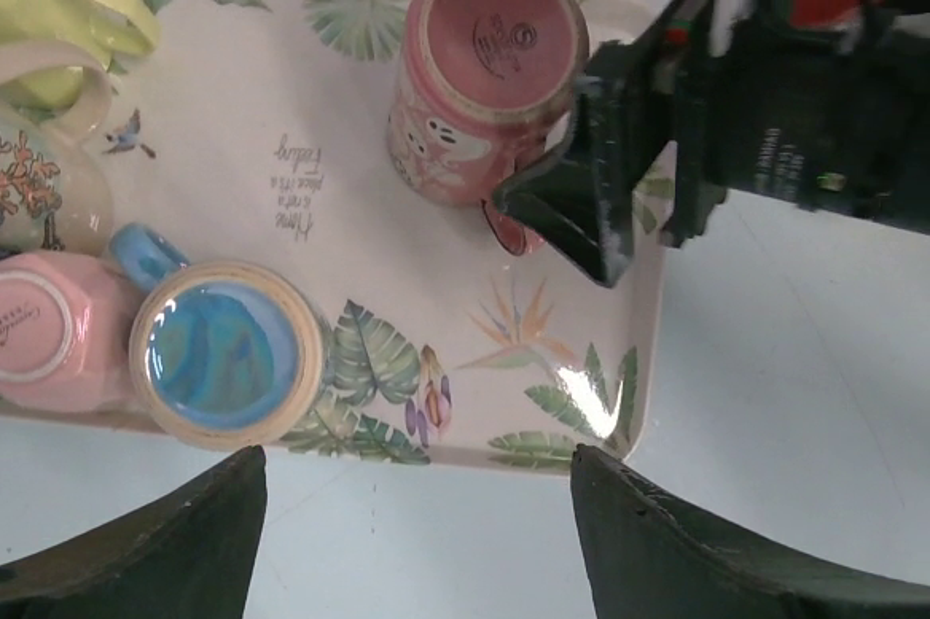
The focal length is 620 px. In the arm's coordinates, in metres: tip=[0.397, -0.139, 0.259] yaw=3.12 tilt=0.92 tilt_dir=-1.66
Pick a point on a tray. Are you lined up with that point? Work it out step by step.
Tray: at (496, 358)
Where the gripper would land if lowered straight down: (391, 427)
Gap right in the picture ≈ 0.066 m
Gap up in the picture ≈ 0.042 m
Picture right, in the arm's axes = (cos(yaw), sin(yaw)) = (cos(3.12), sin(3.12)) = (-1.000, 0.022)
Picture up, in the arm's axes = (-sin(yaw), cos(yaw)) = (-0.022, -1.000)
Move = gap right * picture right + gap up * picture up = 0.066 * (-1.000, 0.022) + 0.042 * (-0.022, -1.000) = (-0.067, -0.041) m
New position = tip + move = (0.397, -0.139) + (-0.067, -0.041) = (0.330, -0.180) m
Distance to move = sqrt((-0.067)^2 + (-0.041)^2) = 0.079 m
Lined up (within 0.02 m)? 0.079 >= 0.02, so no
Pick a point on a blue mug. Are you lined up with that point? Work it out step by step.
Blue mug: at (226, 341)
Where the gripper would land if lowered straight down: (391, 427)
Gap right in the picture ≈ -0.074 m
Gap up in the picture ≈ 0.041 m
Picture right, in the arm's axes = (cos(yaw), sin(yaw)) = (cos(3.12), sin(3.12)) = (-1.000, 0.022)
Picture up, in the arm's axes = (-sin(yaw), cos(yaw)) = (-0.022, -1.000)
Move = gap right * picture right + gap up * picture up = -0.074 * (-1.000, 0.022) + 0.041 * (-0.022, -1.000) = (0.073, -0.043) m
New position = tip + move = (0.397, -0.139) + (0.073, -0.043) = (0.470, -0.182) m
Distance to move = sqrt(0.073^2 + (-0.043)^2) = 0.085 m
Lined up (within 0.02 m)? 0.085 >= 0.02, so no
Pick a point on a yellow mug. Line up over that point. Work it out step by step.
Yellow mug: at (107, 27)
Where the gripper would land if lowered straight down: (391, 427)
Gap right in the picture ≈ -0.154 m
Gap up in the picture ≈ 0.219 m
Picture right, in the arm's axes = (cos(yaw), sin(yaw)) = (cos(3.12), sin(3.12)) = (-1.000, 0.022)
Picture up, in the arm's axes = (-sin(yaw), cos(yaw)) = (-0.022, -1.000)
Move = gap right * picture right + gap up * picture up = -0.154 * (-1.000, 0.022) + 0.219 * (-0.022, -1.000) = (0.149, -0.222) m
New position = tip + move = (0.397, -0.139) + (0.149, -0.222) = (0.546, -0.361) m
Distance to move = sqrt(0.149^2 + (-0.222)^2) = 0.267 m
Already lined up (within 0.02 m)? 0.267 >= 0.02, so no
